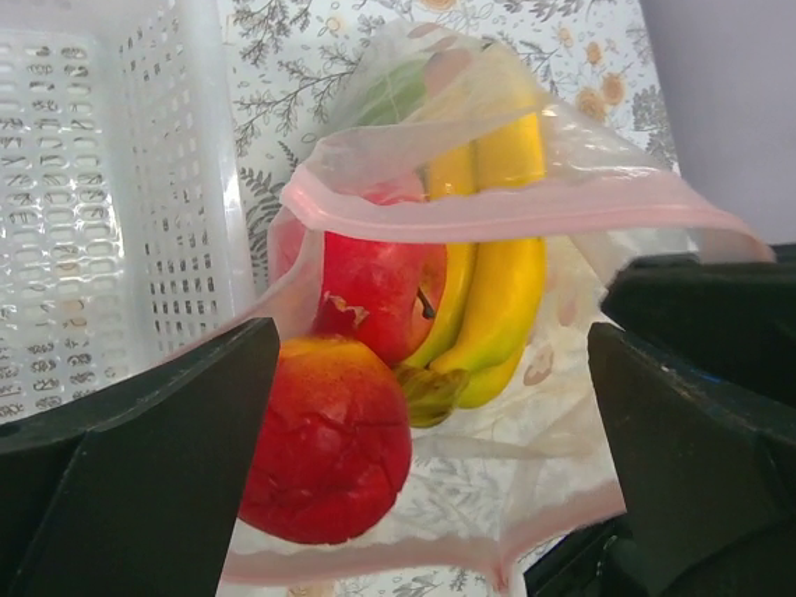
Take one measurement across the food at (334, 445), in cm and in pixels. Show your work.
True span ≈ 6.3 cm
Edges: (310, 543), (361, 344)
Span in the image = √((361 − 310)² + (543 − 344)²) = 205 px
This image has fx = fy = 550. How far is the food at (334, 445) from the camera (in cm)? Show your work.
Distance = focal length × true span ÷ span in the image = 550 × 6.3 ÷ 205 = 16.9 cm
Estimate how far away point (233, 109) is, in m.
0.34
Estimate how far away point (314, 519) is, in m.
0.16
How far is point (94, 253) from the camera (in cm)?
29.0
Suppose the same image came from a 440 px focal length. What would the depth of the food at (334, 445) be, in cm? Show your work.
Distance = focal length × true span ÷ span in the image = 440 × 6.3 ÷ 205 = 13.5 cm
